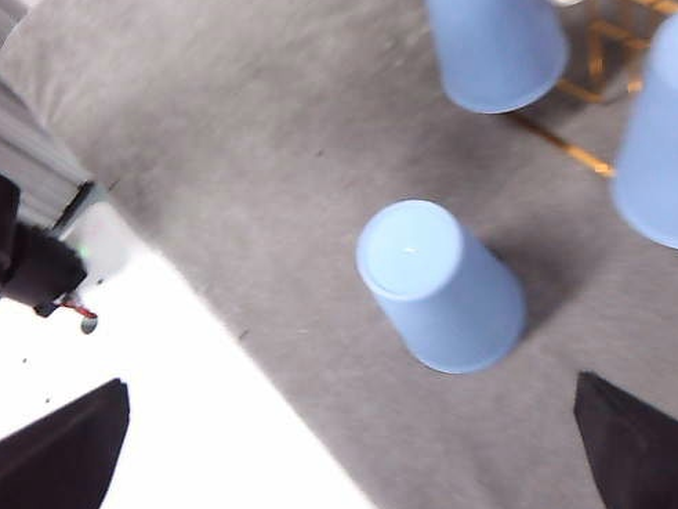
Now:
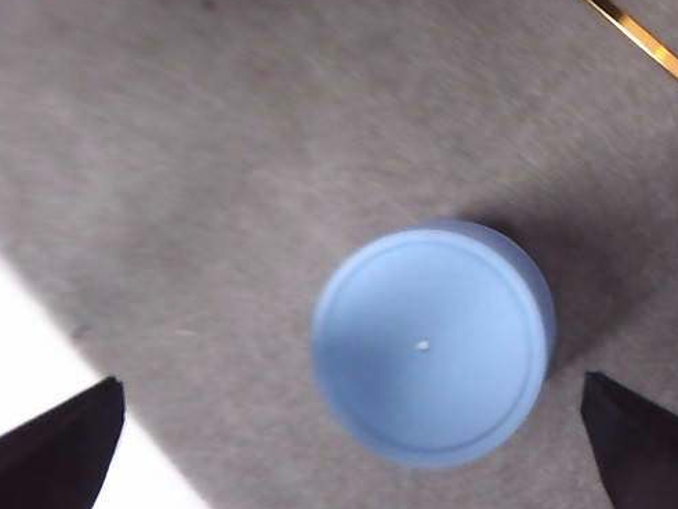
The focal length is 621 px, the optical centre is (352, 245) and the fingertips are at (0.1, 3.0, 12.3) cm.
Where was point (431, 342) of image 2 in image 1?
[414, 248]
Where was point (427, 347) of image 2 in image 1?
[413, 251]
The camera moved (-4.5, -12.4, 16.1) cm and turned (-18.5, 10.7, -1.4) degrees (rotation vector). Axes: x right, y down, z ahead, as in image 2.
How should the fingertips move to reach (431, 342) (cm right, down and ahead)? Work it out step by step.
In image 1: (414, 248)
Lens distortion: small
Corrected for the turn = (414, 248) rotated by (18.5, -10.7, 1.4) degrees = (299, 40)
Shift in y = 40 - 342 = -302 px
Pixels from centre = 40 - 245 = -205 px
Depth = (focal length × move down - pixels from centre × move ahead) / shift = (621 × (-12.4) - (-205) × 16.1) / (-302) = (-7700.4 - (-3300.5)) / (-302) = -4399.9 / (-302) = 14.6 cm
Right of the camera = (x - centre x) × depth / focal length = (431 - 352) × 14.6 / 621 = 1.9 cm
Down from the camera = (y - centre y) × depth / focal length = (342 - 245) × 14.6 / 621 = 2.3 cm
Offset = (right, down, depth) - fingertips = (1.9, 2.3, 14.6) - (0.1, 3.0, 12.3) = (1.8, -0.7, 2.3) cm
Between the fingers? no
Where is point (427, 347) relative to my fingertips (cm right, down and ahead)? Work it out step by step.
In image 1: (413, 251)
Lens distortion: small
Corrected for the turn = (413, 251) rotated by (18.5, -10.7, 1.4) degrees = (298, 43)
Shift in y = 43 - 347 = -304 px
Pixels from centre = 43 - 245 = -202 px
Depth = (focal length × move down - pixels from centre × move ahead) / shift = (621 × (-12.4) - (-202) × 16.1) / (-304) = (-7700.4 - (-3252.2)) / (-304) = -4448.2 / (-304) = 14.6 cm
Right of the camera = (x - centre x) × depth / focal length = (427 - 352) × 14.6 / 621 = 1.8 cm
Down from the camera = (y - centre y) × depth / focal length = (347 - 245) × 14.6 / 621 = 2.4 cm
Offset = (right, down, depth) - fingertips = (1.8, 2.4, 14.6) - (0.1, 3.0, 12.3) = (1.7, -0.6, 2.3) cm
Between the fingers? no
